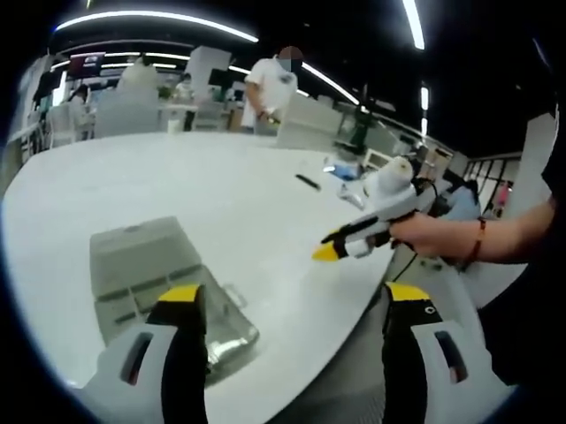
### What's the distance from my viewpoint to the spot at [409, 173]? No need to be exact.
Approx. 20 cm

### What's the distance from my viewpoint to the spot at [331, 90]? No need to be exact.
Approx. 448 cm

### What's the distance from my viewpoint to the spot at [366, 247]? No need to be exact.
Approx. 24 cm

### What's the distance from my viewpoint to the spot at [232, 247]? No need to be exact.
Approx. 32 cm

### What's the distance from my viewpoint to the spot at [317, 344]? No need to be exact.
Approx. 20 cm

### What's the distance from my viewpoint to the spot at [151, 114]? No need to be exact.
Approx. 84 cm

